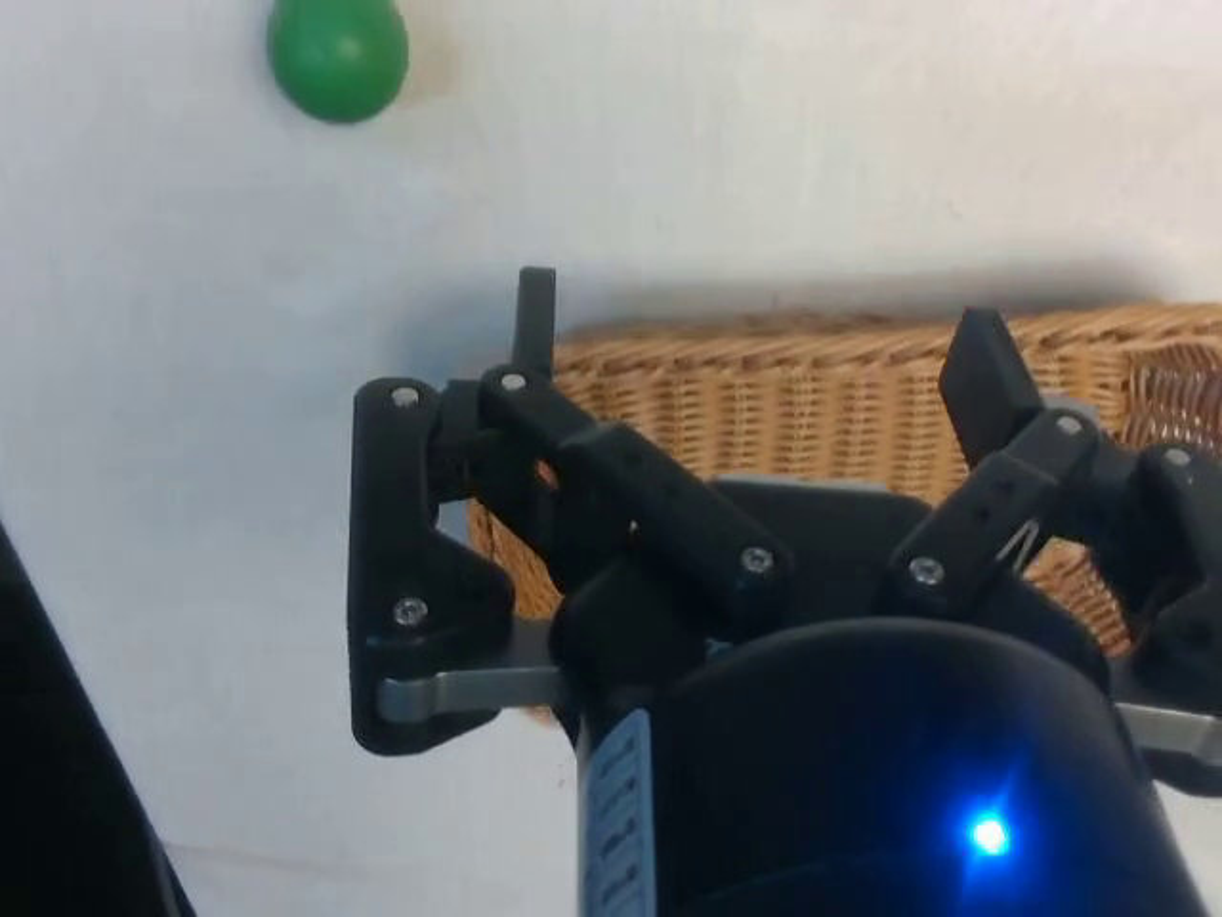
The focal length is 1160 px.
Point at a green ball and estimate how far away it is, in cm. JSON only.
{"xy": [338, 54], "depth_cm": 34.1}
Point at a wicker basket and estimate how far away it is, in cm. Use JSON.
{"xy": [821, 409], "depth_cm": 47.1}
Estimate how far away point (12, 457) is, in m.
0.480
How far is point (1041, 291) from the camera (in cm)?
45.4
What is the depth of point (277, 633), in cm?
55.3
